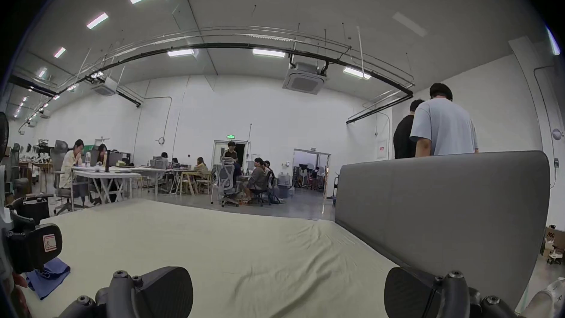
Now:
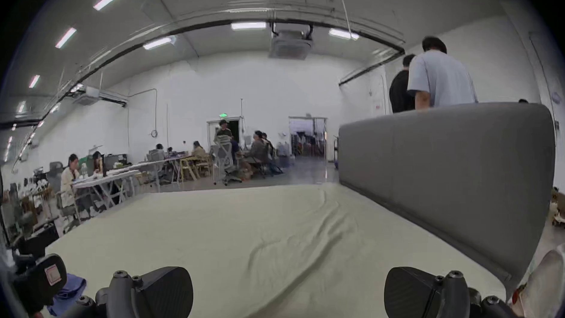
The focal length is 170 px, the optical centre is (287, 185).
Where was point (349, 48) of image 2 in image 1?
[360, 87]
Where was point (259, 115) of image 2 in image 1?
[265, 142]
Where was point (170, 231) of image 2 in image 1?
[162, 243]
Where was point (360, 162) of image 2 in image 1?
[357, 203]
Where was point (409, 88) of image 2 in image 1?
[412, 134]
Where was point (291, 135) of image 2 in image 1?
[294, 167]
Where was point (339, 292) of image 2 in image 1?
out of view
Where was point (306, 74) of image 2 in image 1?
[316, 109]
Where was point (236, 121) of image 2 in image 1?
[242, 145]
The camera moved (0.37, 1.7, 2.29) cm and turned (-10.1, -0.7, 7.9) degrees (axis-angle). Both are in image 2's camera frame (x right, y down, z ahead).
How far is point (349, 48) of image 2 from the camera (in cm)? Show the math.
Match in image 1: (360, 87)
Lens distortion: too large to triangulate
Depth by eye ≈ 551.7 cm
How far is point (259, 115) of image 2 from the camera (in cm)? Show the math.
Match in image 1: (265, 142)
Lens distortion: small
Corrected for the turn = (265, 142) rotated by (10.1, 0.7, -7.9) degrees = (258, 112)
Parallax in y = 112 - 115 = -3 px, too small to triangulate
Depth by eye ≈ 674.1 cm
